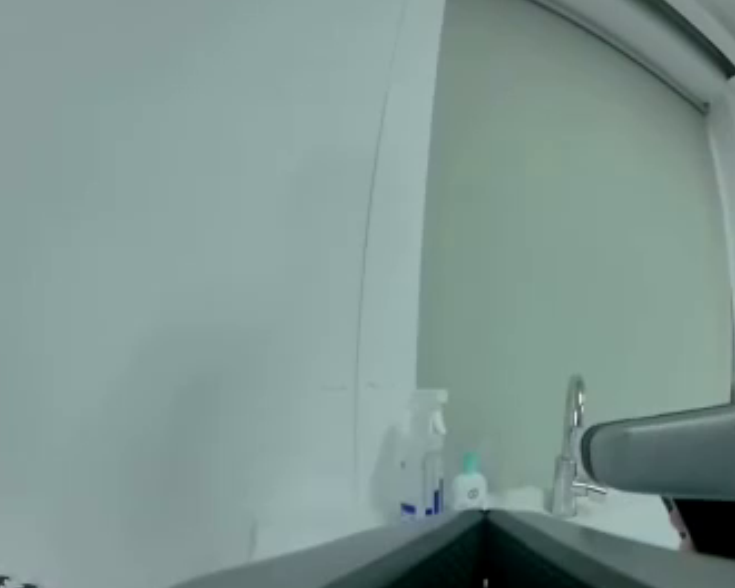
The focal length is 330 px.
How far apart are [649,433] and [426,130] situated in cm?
67.3

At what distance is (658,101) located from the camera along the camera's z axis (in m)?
1.06

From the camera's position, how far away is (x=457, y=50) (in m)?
0.91

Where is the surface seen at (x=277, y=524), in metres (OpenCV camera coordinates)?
(-0.159, 0.335, 0.458)

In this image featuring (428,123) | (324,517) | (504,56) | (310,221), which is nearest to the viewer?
(324,517)

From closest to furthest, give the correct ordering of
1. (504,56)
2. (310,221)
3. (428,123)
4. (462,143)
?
(310,221)
(428,123)
(462,143)
(504,56)

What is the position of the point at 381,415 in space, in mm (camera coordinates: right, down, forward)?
(16, 188, 511)

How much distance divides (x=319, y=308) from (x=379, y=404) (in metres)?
0.17

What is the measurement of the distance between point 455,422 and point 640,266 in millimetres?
803

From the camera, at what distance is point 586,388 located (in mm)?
738

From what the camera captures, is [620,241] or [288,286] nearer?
[288,286]

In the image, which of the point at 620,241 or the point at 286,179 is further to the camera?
the point at 620,241

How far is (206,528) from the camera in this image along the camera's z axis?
44.7cm

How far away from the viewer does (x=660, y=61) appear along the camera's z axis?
41.81 inches

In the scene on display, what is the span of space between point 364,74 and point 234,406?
2.094 ft

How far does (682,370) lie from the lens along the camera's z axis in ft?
2.61

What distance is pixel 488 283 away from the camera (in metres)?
0.76

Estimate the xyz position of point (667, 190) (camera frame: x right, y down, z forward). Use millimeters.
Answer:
(1093, -464, 946)

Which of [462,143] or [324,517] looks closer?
[324,517]

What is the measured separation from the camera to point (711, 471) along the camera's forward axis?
5.3 cm

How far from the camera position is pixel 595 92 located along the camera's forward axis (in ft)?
3.22

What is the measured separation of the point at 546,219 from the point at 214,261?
2.551 feet

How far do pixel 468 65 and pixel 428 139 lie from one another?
49.6 cm
